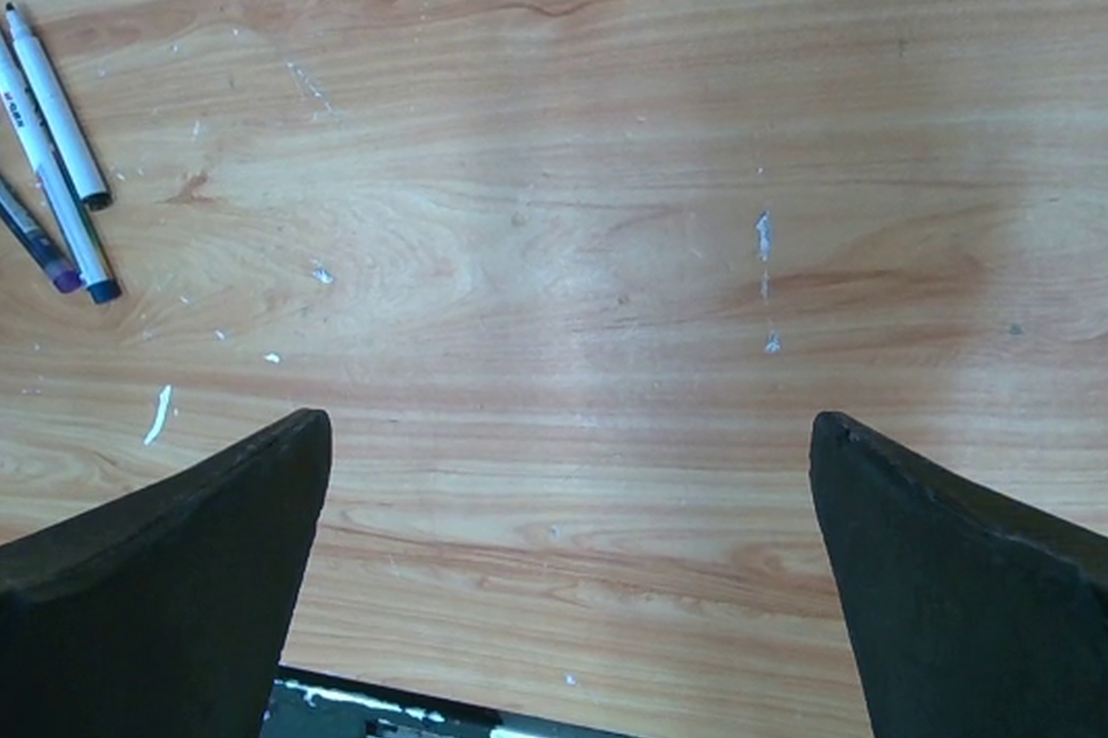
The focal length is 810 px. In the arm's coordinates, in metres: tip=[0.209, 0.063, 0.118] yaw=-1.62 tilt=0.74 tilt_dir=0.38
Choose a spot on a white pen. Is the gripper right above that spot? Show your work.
White pen: pixel (23, 113)
Where the gripper would land: (678, 317)
Offset right in the image ≈ -0.267 m
Offset up in the image ≈ 0.065 m
Image right, in the arm's axes = (cos(yaw), sin(yaw)) = (cos(-1.62), sin(-1.62)) = (-0.049, -0.999)
Image up, in the arm's axes = (-sin(yaw), cos(yaw)) = (0.999, -0.049)
Move = offset right × image right + offset up × image up = -0.267 × (-0.049, -0.999) + 0.065 × (0.999, -0.049) = (0.078, 0.264) m
Target = tip + move = (0.209, 0.063) + (0.078, 0.264) = (0.287, 0.327) m
Distance to move = √(0.078² + 0.264²) = 0.275 m
Lined up (within 0.02 m)? 0.275 ≥ 0.02, so no
